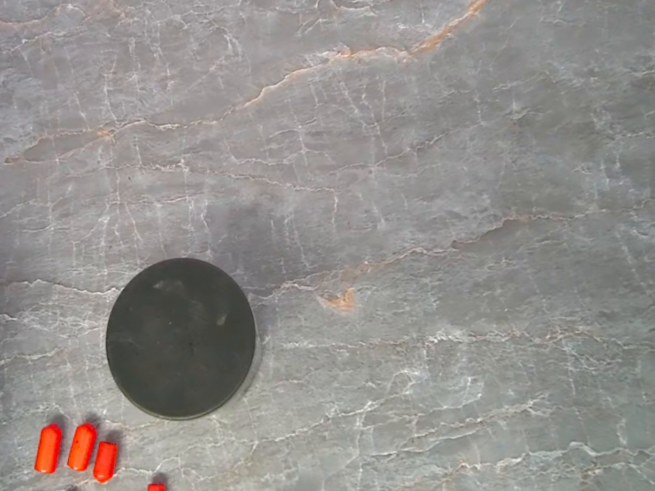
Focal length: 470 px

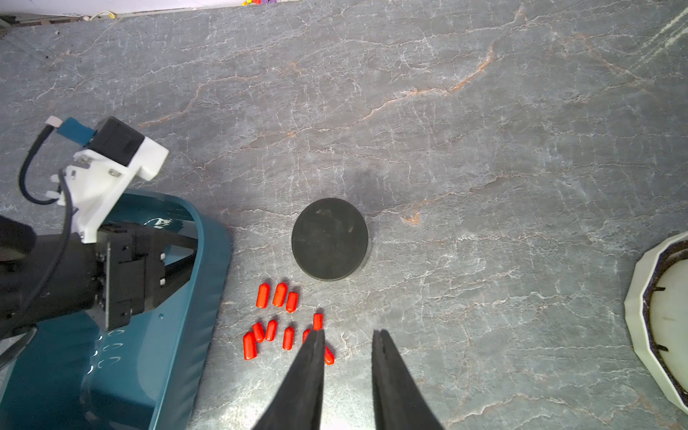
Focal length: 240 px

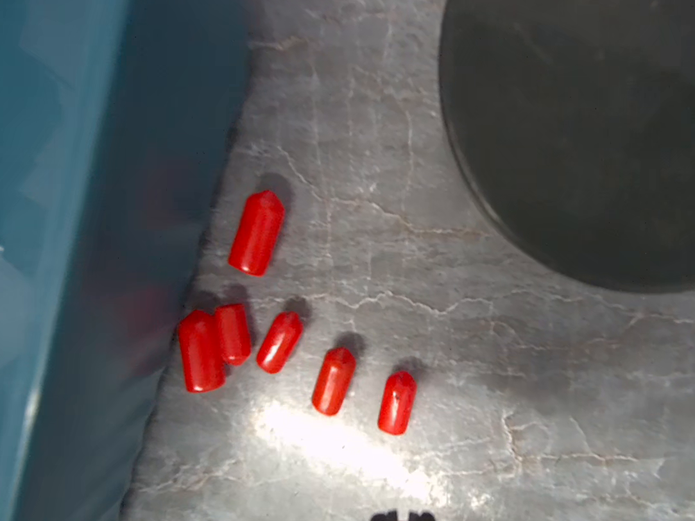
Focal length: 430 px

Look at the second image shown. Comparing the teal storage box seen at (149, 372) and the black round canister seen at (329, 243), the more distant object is the teal storage box.
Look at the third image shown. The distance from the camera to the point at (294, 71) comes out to 5.3 inches.
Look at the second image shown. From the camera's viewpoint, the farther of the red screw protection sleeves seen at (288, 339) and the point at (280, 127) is the point at (280, 127).
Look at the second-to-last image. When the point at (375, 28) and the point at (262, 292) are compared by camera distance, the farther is the point at (375, 28).
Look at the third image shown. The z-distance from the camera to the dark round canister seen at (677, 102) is 2.4 inches.
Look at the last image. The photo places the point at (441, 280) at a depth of 5.1 inches.
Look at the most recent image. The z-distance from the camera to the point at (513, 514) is 5.1 inches.
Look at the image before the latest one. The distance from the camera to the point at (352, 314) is 9.8 inches.
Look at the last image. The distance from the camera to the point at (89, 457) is 4.5 inches.
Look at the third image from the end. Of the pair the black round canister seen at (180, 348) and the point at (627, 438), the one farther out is the point at (627, 438).
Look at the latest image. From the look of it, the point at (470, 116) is 2.7 inches from the camera.
